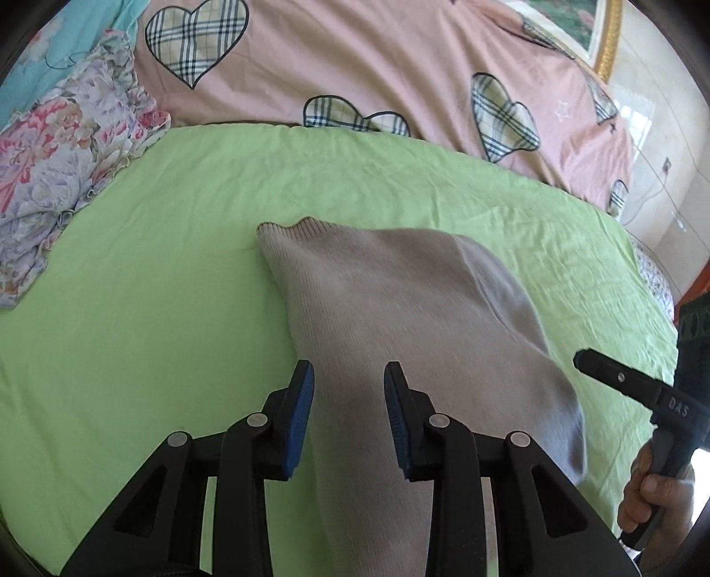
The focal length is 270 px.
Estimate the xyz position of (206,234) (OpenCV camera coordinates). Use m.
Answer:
(-0.151, -0.067, 0.253)

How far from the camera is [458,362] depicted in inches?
6.44

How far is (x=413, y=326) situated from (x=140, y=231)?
307 millimetres

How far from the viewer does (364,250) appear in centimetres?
24.2

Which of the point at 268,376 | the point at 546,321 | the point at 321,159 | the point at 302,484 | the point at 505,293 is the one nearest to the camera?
the point at 302,484

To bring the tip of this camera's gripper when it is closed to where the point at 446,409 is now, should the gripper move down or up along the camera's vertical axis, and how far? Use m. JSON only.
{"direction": "down", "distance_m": 0.027}

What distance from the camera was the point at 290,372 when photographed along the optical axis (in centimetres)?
19.2

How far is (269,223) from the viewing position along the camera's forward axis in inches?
10.04

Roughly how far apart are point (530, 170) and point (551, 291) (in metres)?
0.36

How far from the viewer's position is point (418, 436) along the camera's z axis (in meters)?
0.07

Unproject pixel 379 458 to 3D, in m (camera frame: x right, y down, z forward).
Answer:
(0.014, 0.075, 0.112)

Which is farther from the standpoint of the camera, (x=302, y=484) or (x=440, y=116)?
(x=440, y=116)

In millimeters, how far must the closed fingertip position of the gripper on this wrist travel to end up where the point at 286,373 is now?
79

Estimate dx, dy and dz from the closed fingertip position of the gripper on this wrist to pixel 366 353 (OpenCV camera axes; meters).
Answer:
(0.009, -0.004, 0.019)

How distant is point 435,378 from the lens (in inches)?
5.92

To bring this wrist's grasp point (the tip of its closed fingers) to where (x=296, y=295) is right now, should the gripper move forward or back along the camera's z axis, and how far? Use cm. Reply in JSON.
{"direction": "forward", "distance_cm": 5.1}

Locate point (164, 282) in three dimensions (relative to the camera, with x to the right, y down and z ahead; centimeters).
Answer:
(-17.3, -1.4, 21.3)

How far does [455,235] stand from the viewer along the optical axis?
25.8 centimetres

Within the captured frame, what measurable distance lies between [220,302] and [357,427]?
0.16 metres

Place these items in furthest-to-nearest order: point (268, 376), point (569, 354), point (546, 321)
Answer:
point (546, 321)
point (569, 354)
point (268, 376)

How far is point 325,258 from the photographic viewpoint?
0.745 ft

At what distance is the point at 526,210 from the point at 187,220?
0.56 meters

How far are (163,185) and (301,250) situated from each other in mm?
245

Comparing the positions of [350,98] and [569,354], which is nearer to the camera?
[569,354]

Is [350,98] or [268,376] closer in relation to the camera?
[268,376]

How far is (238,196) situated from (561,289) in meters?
0.48

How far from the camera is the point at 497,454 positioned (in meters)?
0.07
